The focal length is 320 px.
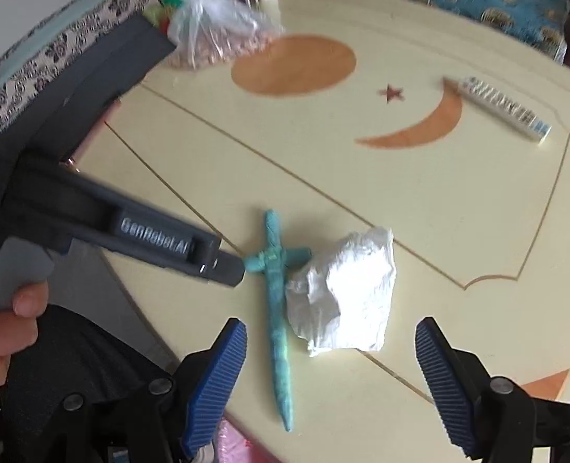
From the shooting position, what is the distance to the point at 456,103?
14.21 inches

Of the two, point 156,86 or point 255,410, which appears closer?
point 255,410

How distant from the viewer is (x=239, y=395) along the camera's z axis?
24.4cm

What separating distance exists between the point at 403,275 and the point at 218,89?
1.271 feet

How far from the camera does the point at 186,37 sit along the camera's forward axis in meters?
0.48

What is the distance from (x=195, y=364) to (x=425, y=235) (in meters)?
0.25

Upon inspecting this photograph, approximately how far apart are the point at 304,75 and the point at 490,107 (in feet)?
0.88

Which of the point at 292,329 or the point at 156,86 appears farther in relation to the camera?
the point at 156,86

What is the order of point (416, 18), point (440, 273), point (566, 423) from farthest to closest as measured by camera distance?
point (416, 18), point (440, 273), point (566, 423)

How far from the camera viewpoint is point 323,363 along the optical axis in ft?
0.80

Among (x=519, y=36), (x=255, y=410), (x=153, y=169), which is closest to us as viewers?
(x=255, y=410)

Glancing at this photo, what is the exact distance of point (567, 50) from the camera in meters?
0.55

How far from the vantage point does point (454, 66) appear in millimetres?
404

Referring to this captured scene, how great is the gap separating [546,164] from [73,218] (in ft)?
1.47

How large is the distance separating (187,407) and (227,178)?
30.9 centimetres

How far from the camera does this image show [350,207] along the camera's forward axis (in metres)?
0.31

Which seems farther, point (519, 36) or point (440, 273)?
point (519, 36)

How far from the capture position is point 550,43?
0.57m

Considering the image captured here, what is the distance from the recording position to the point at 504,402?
0.06m

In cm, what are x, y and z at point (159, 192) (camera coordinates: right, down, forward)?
(-15.7, -4.8, 37.3)

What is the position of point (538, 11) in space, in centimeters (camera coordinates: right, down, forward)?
(76.2, -72.5, 58.7)

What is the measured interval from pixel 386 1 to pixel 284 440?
80.2cm

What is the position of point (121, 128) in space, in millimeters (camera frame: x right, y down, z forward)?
(-281, -173, 471)
